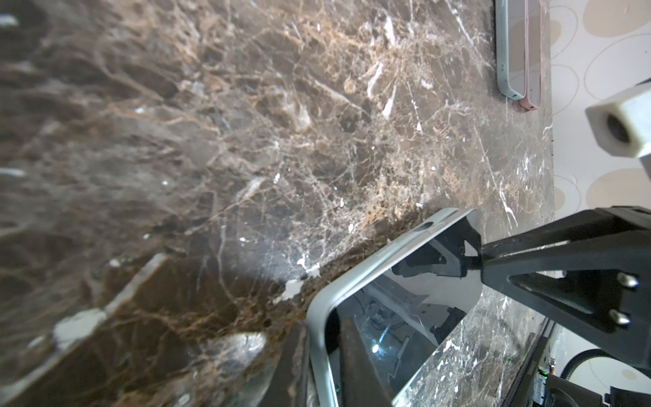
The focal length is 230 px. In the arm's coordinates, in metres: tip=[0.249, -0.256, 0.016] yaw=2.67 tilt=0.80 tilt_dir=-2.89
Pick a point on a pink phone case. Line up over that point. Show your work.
Pink phone case: at (525, 102)
Going straight down, the gripper lands at: (320, 335)
Gap right in the picture ≈ 0.340 m
Gap up in the picture ≈ 0.182 m
Picture right, in the arm's axes = (cos(yaw), sin(yaw)) = (cos(2.67), sin(2.67)) = (-0.891, 0.454)
Picture up, in the arm's axes = (-sin(yaw), cos(yaw)) = (-0.454, -0.891)
Move = gap right × picture right + gap up × picture up = 0.340 × (-0.891, 0.454) + 0.182 × (-0.454, -0.891) = (-0.386, -0.008) m
New position = tip + move = (0.249, -0.256) + (-0.386, -0.008) = (-0.137, -0.264) m
Distance to move = √((-0.386)² + (-0.008)²) = 0.386 m
Lined up to begin with (within 0.02 m)? 0.386 ≥ 0.02, so no
